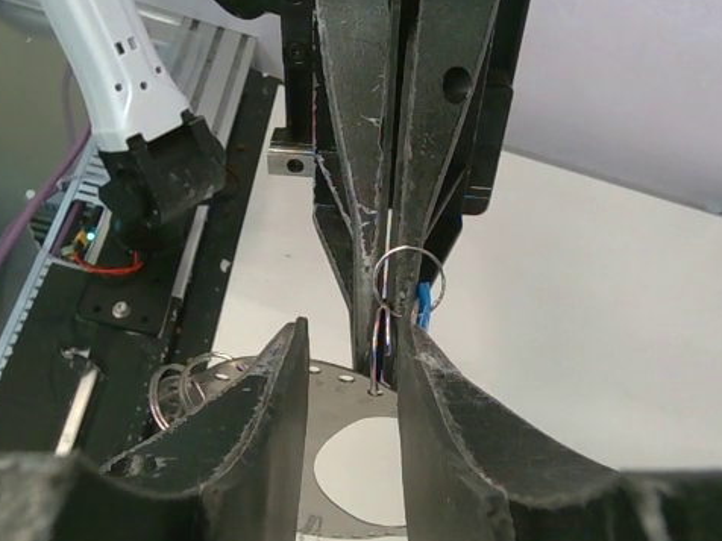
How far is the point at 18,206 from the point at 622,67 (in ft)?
2.20

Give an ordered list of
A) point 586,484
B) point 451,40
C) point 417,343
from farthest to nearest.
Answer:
1. point 451,40
2. point 417,343
3. point 586,484

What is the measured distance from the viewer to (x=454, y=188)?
20.1 cm

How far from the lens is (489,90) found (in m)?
0.20

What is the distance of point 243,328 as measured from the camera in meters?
0.60

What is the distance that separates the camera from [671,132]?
843 mm

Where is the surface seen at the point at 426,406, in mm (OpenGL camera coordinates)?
(10, -20, -98)

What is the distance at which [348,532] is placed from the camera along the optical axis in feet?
1.74

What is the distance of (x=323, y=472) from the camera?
0.55 metres

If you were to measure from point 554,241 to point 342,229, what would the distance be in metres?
0.60

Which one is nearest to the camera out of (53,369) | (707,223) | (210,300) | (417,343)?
(417,343)

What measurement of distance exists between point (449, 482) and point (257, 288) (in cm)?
55.9

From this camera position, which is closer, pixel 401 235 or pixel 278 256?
pixel 401 235

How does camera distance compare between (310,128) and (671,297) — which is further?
(671,297)

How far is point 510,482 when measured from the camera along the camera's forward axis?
69mm

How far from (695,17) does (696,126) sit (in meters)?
0.17

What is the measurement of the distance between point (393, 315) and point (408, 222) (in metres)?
0.03

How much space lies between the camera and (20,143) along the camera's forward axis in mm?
619

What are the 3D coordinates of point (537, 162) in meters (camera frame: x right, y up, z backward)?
(0.223, 0.136, -0.824)

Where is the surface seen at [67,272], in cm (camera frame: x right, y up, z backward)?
(-25.5, -0.1, -56.6)

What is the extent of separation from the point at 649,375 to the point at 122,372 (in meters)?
0.53

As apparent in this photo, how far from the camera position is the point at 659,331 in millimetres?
740

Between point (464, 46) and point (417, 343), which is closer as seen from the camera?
point (417, 343)
